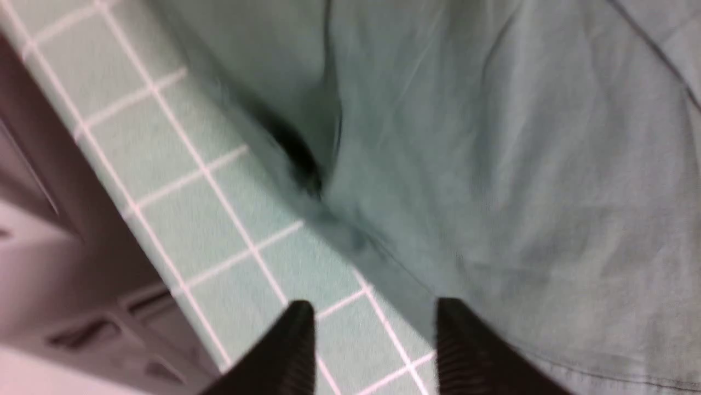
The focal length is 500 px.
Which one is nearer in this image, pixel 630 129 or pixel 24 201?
pixel 630 129

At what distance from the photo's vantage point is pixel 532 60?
263 millimetres

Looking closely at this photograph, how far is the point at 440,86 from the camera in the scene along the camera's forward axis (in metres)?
0.261

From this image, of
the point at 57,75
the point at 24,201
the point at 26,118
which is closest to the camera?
the point at 57,75

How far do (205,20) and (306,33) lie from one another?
0.170 ft

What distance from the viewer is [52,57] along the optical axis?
0.255 meters

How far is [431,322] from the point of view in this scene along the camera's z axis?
268 mm

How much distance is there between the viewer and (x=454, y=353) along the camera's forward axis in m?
0.099

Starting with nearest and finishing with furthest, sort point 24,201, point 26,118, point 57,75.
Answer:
point 57,75 < point 24,201 < point 26,118

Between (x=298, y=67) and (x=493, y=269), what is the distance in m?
0.148

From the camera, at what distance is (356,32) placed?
0.258 m

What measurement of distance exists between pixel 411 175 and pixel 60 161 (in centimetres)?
38.7

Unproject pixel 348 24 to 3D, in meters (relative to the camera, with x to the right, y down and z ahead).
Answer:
(-0.007, -0.094, 0.258)

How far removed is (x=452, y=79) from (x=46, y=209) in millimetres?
372

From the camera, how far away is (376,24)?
259mm

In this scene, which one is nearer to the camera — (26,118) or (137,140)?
(137,140)

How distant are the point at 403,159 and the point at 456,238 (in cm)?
5.1

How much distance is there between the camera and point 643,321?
0.274 meters

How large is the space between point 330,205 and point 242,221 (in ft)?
0.157

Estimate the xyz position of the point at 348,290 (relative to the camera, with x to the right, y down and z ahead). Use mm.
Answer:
(-7, 45, 266)

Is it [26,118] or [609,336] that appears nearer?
[609,336]

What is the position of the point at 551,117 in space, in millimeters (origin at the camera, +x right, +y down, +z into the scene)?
(101, -48, 265)

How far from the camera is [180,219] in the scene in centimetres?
26.2
